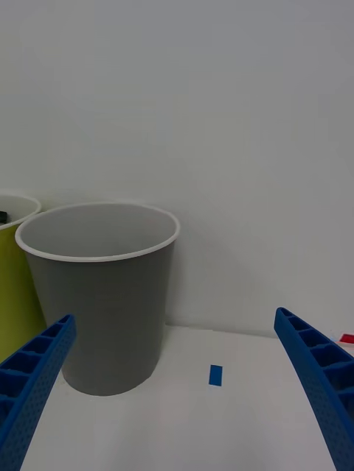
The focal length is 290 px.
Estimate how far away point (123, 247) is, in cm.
49.7
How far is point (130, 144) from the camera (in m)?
0.439
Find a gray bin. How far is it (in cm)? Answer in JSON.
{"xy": [114, 274], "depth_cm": 31.1}
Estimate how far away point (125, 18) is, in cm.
37.5
